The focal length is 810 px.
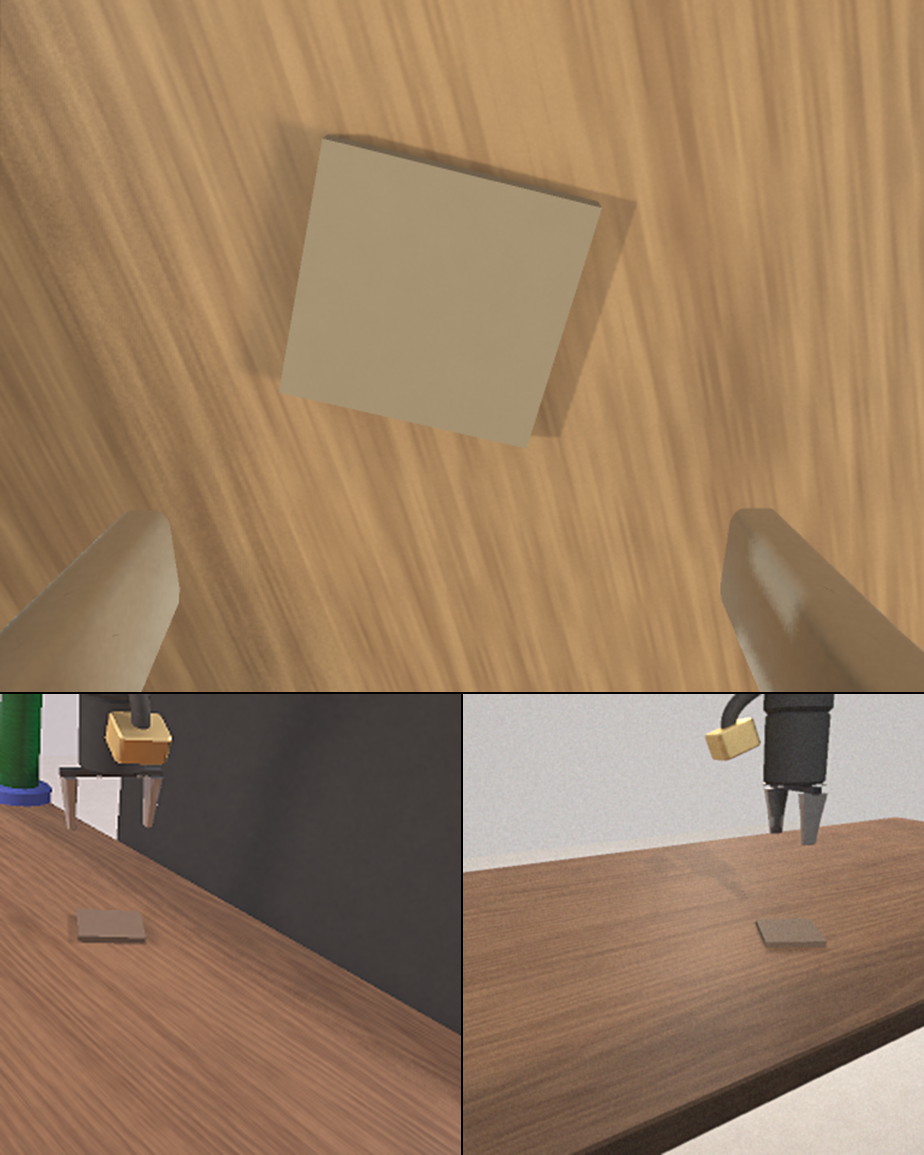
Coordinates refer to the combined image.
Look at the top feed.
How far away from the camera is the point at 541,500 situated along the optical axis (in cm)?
20.8

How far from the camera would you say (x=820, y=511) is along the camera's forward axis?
0.679 ft

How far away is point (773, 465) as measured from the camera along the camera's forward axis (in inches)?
7.95

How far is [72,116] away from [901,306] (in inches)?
7.46

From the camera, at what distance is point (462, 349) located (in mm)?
185

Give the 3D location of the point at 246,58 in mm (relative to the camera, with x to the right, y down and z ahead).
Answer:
(-45, -60, 168)

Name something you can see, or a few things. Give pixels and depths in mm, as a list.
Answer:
- tile (433, 291): 180 mm

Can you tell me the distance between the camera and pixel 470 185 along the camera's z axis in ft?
0.56

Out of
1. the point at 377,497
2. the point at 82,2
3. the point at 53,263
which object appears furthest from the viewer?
the point at 377,497

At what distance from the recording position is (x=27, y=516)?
214 mm

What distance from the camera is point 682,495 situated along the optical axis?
206mm

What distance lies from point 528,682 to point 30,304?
0.545 ft

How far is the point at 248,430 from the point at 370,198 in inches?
2.74

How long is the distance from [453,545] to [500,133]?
0.352ft

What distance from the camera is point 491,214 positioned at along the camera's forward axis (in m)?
0.17

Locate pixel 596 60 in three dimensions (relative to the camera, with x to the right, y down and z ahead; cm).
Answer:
(2.8, -5.9, 16.6)

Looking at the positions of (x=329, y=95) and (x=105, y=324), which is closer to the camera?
(x=329, y=95)

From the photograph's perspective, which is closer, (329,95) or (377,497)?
(329,95)
